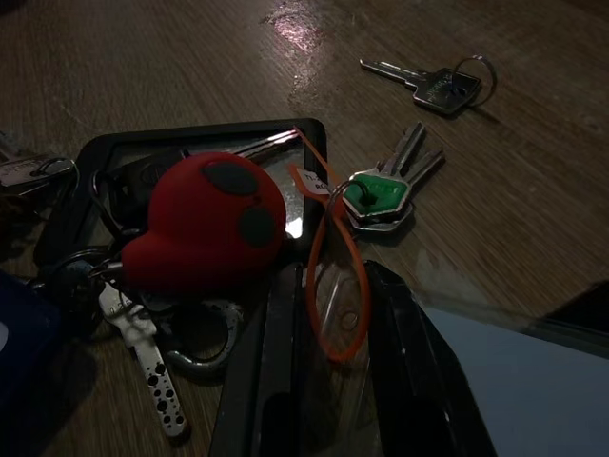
Prompt: Give the pixel coordinates of the round red fob.
Response: (x=205, y=223)

Prompt: What's the depth to the black-rimmed tray @ (x=190, y=142)? (in centimetres)
Response: 16.5 centimetres

Prompt: How far does the camera sit from the green-headed key? (in centimetres)
Response: 13.3 centimetres

Prompt: Give me the depth of pixel (x=127, y=272). (in centimetres)
Response: 10.5 centimetres

